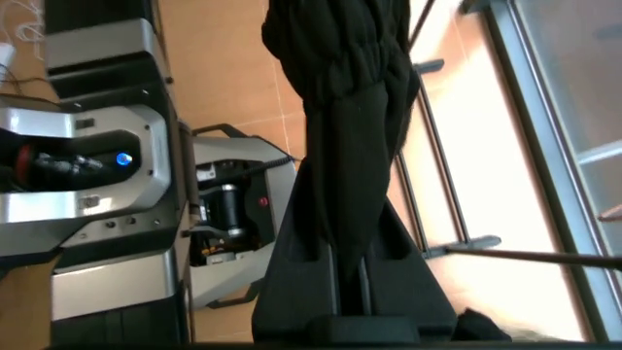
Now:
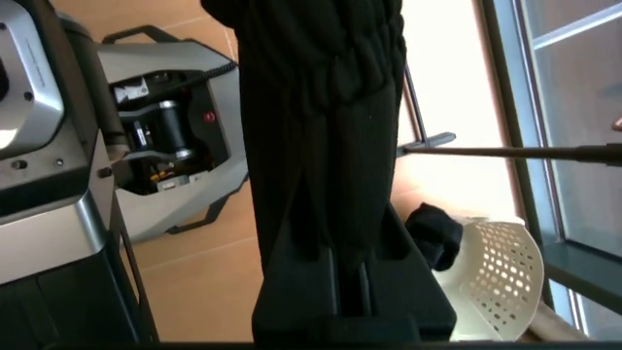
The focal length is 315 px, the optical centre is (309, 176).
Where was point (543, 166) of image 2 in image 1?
[607, 279]
